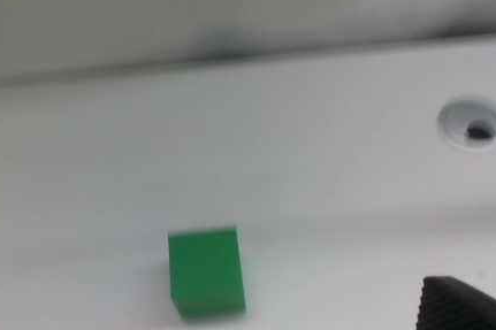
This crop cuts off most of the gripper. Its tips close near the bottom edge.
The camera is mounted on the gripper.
How far does the TCP still need to travel forward to reach the level of the green cube at (206, 285) (inches)? Just the number.
8.5

